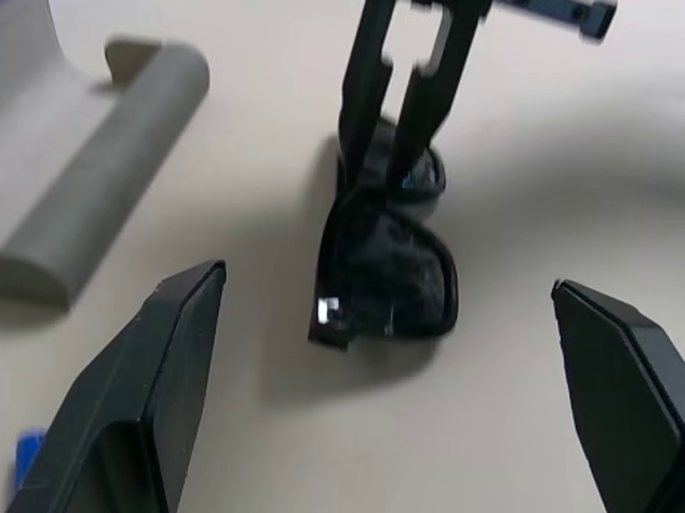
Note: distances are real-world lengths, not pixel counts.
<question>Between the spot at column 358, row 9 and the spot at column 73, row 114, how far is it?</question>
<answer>I get 213 millimetres.</answer>
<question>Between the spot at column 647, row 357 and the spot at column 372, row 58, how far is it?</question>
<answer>I get 159 millimetres.</answer>
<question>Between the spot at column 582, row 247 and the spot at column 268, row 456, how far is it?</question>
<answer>I get 164 millimetres.</answer>
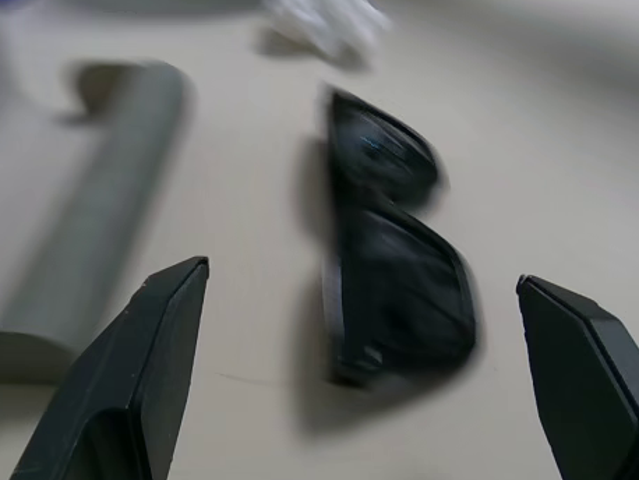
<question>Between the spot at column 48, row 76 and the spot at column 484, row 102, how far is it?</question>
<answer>I get 238 millimetres.</answer>
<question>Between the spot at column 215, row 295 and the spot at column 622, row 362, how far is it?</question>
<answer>I get 135 millimetres.</answer>
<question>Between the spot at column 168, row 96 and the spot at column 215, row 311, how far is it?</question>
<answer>I get 111 millimetres.</answer>
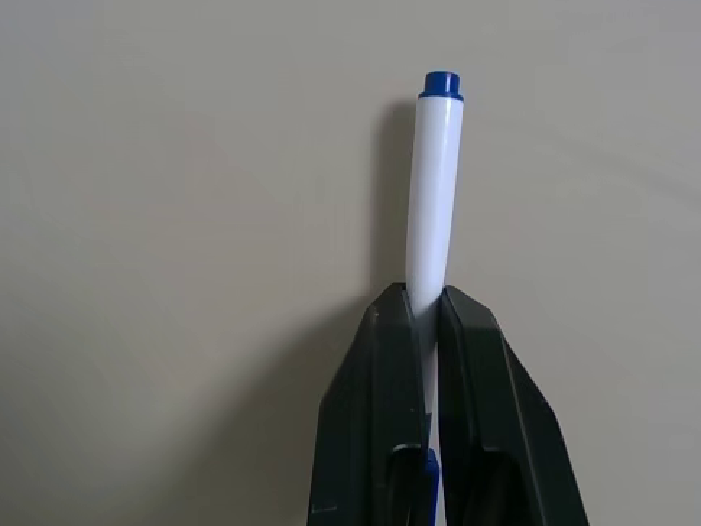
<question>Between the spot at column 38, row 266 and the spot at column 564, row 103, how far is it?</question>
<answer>I get 130 millimetres.</answer>
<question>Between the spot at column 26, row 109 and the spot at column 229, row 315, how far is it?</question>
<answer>I get 66 millimetres.</answer>
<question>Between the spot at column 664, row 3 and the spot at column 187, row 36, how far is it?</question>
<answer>I get 113 millimetres.</answer>
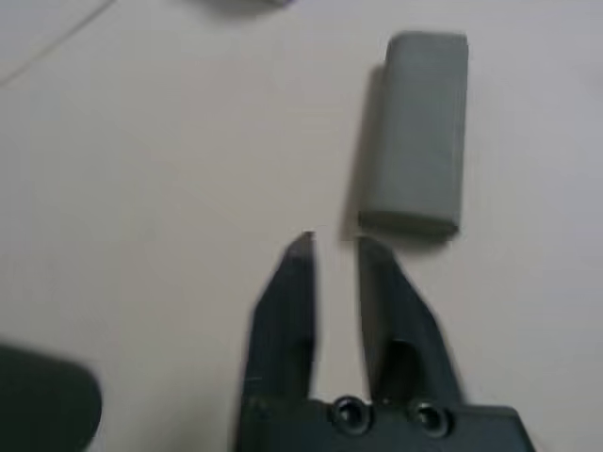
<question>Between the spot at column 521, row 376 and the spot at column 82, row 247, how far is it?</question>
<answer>I get 276 millimetres.</answer>
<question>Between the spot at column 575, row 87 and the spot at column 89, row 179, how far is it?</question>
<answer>I get 378 millimetres.</answer>
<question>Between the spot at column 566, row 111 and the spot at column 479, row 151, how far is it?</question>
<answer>I get 80 millimetres.</answer>
